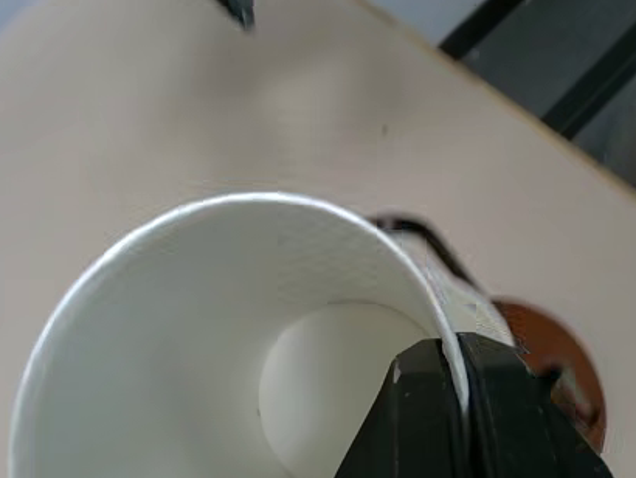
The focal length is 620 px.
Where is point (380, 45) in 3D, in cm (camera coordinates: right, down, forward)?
(3.7, -11.3, 36.5)

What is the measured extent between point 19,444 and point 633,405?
0.778 feet

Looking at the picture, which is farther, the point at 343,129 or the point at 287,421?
the point at 343,129

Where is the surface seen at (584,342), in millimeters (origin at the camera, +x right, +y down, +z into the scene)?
(118, 46, 260)

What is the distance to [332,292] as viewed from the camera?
0.451 ft

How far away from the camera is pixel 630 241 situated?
0.267 meters

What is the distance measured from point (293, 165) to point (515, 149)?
0.128 m

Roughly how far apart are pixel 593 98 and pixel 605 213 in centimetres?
74.1

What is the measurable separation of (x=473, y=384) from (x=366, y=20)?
1.111 ft

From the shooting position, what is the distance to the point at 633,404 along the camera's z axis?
0.243m

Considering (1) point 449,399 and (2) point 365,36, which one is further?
(2) point 365,36

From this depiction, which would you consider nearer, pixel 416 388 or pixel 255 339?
pixel 416 388

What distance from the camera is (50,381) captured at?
0.092 metres

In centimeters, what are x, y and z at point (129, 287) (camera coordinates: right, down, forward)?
(-2.9, 0.8, 9.9)

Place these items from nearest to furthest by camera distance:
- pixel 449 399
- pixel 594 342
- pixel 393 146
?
pixel 449 399 → pixel 594 342 → pixel 393 146

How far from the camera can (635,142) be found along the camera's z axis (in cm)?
47.1

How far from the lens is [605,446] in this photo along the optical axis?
0.242 meters

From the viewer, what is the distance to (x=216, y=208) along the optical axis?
90mm

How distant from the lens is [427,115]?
1.104ft

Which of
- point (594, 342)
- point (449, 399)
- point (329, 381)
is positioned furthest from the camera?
point (594, 342)

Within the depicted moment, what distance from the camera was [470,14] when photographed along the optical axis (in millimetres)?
1019
